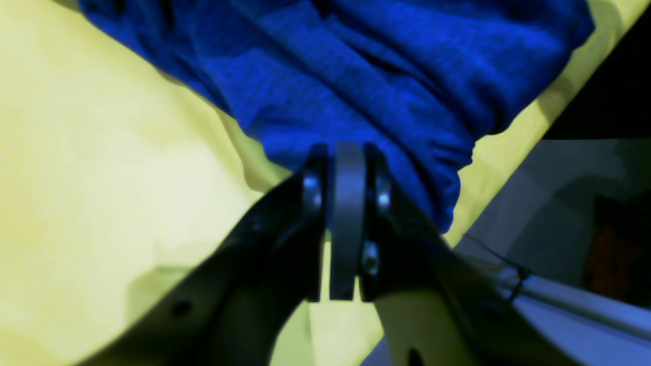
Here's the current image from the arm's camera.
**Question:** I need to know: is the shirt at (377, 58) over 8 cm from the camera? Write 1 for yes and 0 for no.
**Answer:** 1

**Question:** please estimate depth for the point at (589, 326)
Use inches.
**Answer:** 8.3 in.

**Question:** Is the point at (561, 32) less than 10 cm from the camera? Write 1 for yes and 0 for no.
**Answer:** 0

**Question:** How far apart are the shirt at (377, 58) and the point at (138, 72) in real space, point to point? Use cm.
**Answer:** The distance is about 9.9 cm.

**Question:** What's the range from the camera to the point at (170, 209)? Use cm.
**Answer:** Looks like 16.3 cm.

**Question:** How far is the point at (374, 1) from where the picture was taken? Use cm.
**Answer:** I'd estimate 13.7 cm.

